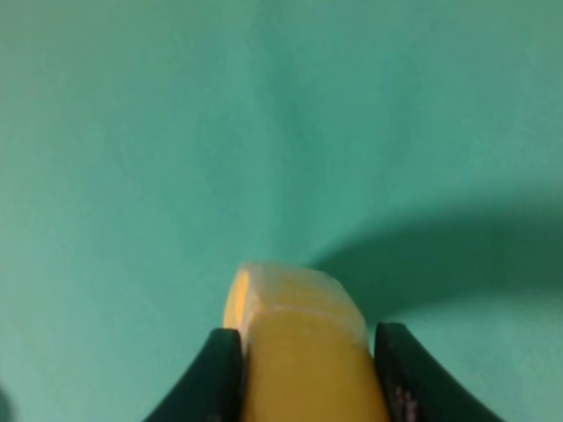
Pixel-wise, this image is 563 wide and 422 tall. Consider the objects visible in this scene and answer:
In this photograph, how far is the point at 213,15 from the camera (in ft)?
0.774

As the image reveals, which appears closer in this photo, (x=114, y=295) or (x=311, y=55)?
(x=311, y=55)

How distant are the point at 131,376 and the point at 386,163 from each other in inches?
6.33

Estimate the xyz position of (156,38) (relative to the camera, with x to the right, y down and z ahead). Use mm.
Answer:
(-56, -77, 251)

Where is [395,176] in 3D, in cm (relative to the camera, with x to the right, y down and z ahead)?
(4.1, -1.2, 20.3)

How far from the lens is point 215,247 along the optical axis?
0.796ft

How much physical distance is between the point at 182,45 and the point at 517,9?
0.135 meters

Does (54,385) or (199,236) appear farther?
(54,385)

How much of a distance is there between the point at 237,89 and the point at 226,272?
0.078m

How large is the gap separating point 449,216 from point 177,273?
124 mm

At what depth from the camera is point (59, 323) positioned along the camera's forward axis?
0.291 meters

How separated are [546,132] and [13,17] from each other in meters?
0.262

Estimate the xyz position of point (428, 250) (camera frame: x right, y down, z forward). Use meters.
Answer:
(0.052, 0.014, 0.199)

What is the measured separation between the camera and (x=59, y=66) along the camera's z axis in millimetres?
280

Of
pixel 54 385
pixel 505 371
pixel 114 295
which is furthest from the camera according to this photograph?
pixel 54 385

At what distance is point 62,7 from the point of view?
0.907ft

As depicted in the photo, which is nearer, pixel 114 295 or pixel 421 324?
pixel 421 324

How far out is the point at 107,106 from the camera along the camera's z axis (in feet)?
0.876

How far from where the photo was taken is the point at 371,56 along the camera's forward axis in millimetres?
205

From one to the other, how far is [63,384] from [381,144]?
208 mm

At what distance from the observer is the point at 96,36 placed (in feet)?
0.877

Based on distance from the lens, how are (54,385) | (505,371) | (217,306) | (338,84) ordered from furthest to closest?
(54,385) > (217,306) > (338,84) > (505,371)

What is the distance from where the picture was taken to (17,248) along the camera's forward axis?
30.3 centimetres
